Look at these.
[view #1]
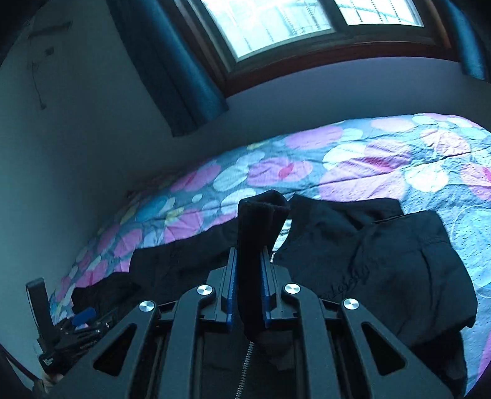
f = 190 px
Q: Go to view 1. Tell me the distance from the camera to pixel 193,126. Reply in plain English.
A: The camera is separated from pixel 193,126 by 26.8 in.
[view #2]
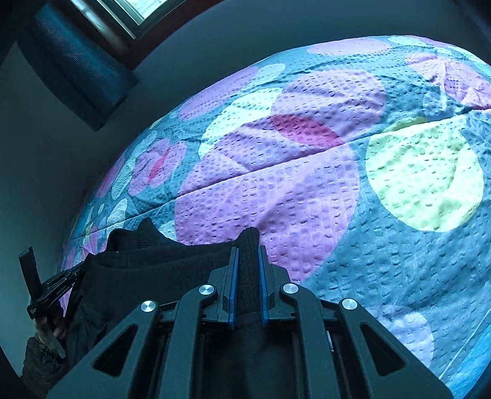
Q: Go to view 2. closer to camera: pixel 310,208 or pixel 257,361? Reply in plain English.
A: Of pixel 257,361 and pixel 310,208, the one nearer the lens is pixel 257,361.
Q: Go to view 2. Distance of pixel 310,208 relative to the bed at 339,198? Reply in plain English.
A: Between the bed at 339,198 and pixel 310,208, the distance is 0.7 in.
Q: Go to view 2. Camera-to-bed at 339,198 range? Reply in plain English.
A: The bed at 339,198 is at a depth of 4.1 in.
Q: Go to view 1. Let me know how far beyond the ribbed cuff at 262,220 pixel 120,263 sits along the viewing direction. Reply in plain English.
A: Seen from the camera, pixel 120,263 lies further off than the ribbed cuff at 262,220 by about 12.6 in.
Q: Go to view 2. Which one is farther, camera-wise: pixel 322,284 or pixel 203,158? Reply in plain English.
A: Out of pixel 322,284 and pixel 203,158, the one further from the camera is pixel 203,158.
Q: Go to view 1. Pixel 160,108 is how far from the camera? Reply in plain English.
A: Relative to the camera, pixel 160,108 sits at a depth of 26.4 in.
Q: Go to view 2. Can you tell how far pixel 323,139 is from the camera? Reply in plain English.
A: Pixel 323,139 is at a depth of 5.2 in.
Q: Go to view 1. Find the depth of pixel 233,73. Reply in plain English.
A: Measured from the camera, pixel 233,73 is 26.3 in away.
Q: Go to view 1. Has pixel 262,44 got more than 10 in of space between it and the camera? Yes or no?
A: Yes.
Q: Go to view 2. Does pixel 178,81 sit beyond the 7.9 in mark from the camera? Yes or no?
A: Yes.
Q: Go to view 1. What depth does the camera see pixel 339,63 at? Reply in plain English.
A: The distance between the lens and pixel 339,63 is 19.6 in.
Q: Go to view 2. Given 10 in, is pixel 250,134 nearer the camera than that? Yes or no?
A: Yes.
